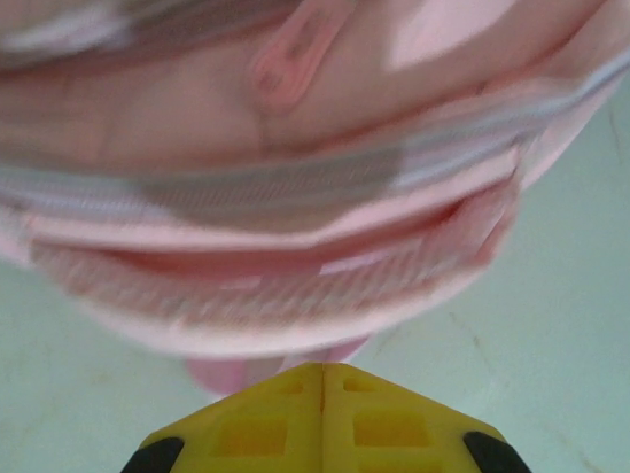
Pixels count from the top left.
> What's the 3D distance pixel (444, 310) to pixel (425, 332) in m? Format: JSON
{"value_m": 0.013}
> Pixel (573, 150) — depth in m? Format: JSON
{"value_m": 0.220}
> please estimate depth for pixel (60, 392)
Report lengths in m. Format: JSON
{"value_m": 0.163}
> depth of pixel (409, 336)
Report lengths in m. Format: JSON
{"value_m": 0.190}
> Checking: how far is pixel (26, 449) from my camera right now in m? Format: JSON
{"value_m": 0.159}
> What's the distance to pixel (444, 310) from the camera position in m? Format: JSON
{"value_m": 0.195}
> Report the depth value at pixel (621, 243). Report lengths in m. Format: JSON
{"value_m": 0.217}
